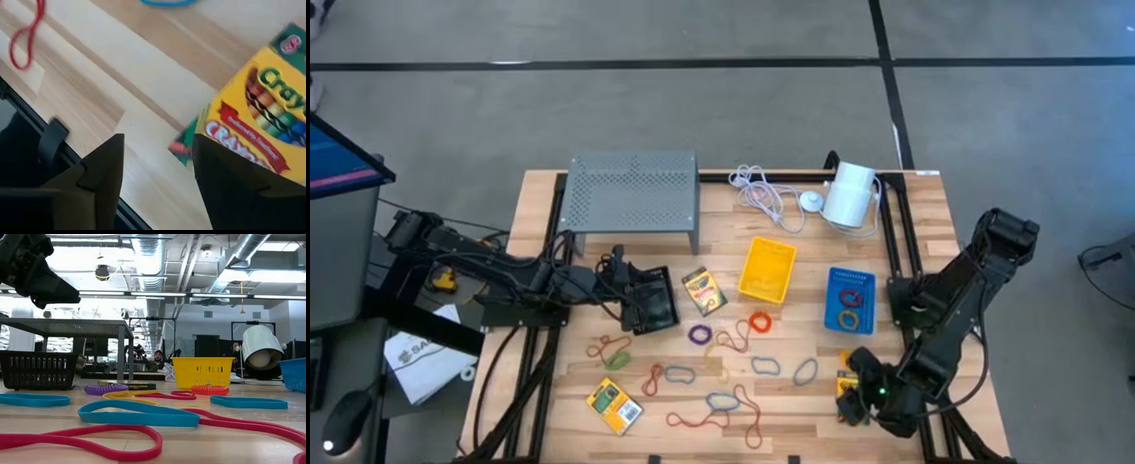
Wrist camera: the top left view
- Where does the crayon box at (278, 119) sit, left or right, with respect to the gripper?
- right
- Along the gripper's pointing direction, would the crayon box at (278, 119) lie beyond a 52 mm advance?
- No
